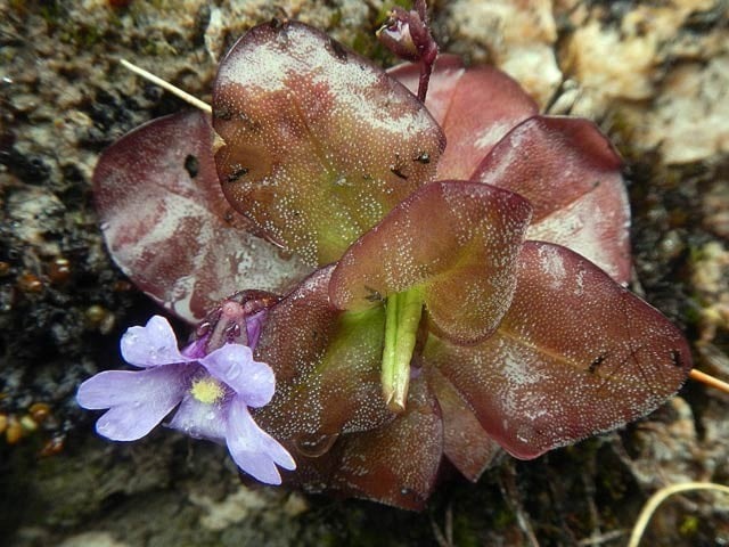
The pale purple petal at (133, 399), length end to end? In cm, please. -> around 1.3 cm
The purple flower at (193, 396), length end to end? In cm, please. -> around 2.7 cm
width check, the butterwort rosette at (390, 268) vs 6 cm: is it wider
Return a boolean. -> true
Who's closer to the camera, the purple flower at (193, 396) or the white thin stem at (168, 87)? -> the purple flower
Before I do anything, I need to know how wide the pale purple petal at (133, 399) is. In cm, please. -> around 0.8 cm
